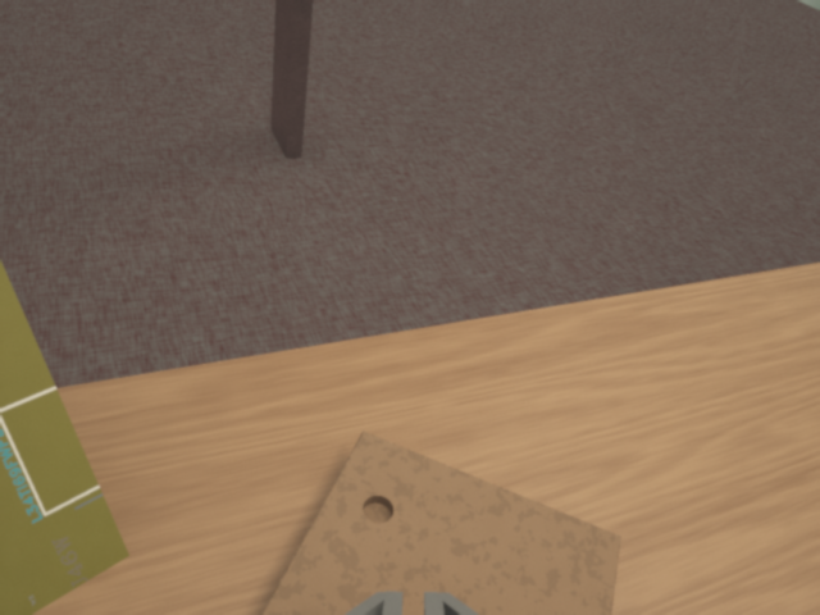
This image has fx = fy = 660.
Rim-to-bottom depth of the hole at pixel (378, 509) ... 0.4 cm
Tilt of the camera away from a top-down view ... 50 degrees
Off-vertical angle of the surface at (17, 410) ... 37 degrees
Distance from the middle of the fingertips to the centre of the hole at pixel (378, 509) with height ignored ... 4.2 cm
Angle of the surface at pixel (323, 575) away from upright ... 90 degrees
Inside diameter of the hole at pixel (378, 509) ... 0.9 cm
